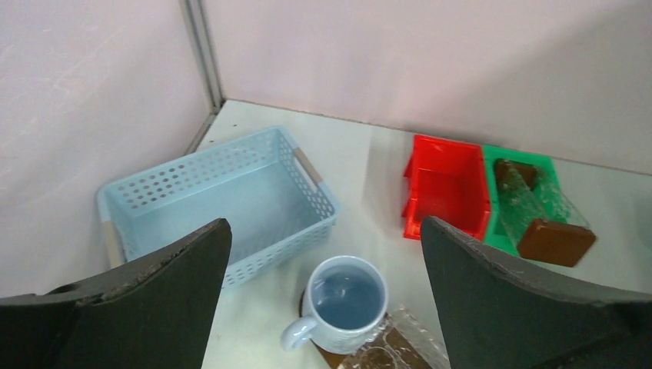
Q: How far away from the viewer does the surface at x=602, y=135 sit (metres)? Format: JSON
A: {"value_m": 0.636}
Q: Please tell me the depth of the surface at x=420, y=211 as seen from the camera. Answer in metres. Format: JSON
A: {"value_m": 0.577}
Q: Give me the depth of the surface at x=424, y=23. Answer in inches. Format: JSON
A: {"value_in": 21.6}
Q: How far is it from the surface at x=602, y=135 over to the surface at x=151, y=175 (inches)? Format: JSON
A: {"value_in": 32.2}
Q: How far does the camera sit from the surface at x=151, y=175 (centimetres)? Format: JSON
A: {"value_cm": 50.3}
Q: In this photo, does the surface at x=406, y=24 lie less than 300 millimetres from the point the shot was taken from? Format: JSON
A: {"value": false}
